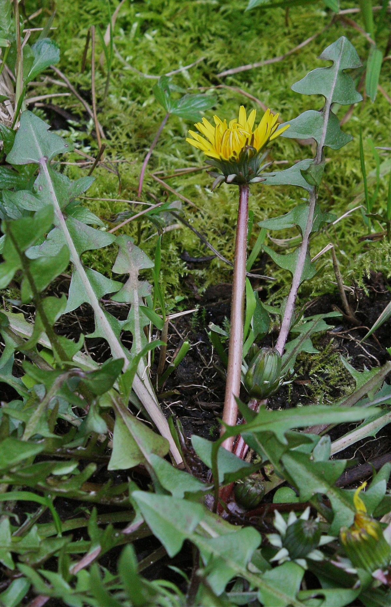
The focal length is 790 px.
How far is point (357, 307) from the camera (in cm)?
32.8
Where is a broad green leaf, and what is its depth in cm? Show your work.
Position in the image: (302, 418)
Endpoints: (206, 441), (377, 410)
Apparent size = sqrt((377 - 206)^2 + (441 - 410)^2) = 174 px
Actual size ≈ 5.0 cm
Distance from the camera = focal length * actual size / apparent size = 790 * 5.0 / 174 = 22.7 cm
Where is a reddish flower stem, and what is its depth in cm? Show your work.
Position in the image: (235, 317)
Endpoints: (228, 450), (244, 184)
Apparent size = sqrt((244 - 228)^2 + (450 - 184)^2) = 266 px
Actual size ≈ 9.6 cm
Distance from the camera = focal length * actual size / apparent size = 790 * 9.6 / 266 = 28.5 cm
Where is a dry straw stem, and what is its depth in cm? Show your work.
Position in the image: (93, 84)
Endpoints: (91, 25), (99, 148)
Apparent size = sqrt((99 - 91)^2 + (148 - 25)^2) = 123 px
Actual size ≈ 5.8 cm
Distance from the camera = focal length * actual size / apparent size = 790 * 5.8 / 123 = 37.3 cm
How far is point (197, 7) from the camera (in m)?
0.421
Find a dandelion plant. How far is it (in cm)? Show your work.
Position in the image: (237, 171)
Endpoints: (230, 450), (242, 106)
Apparent size = sqrt((242 - 230)^2 + (450 - 106)^2) = 344 px
Actual size ≈ 12.7 cm
Distance from the camera = focal length * actual size / apparent size = 790 * 12.7 / 344 = 29.2 cm
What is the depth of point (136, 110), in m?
0.389
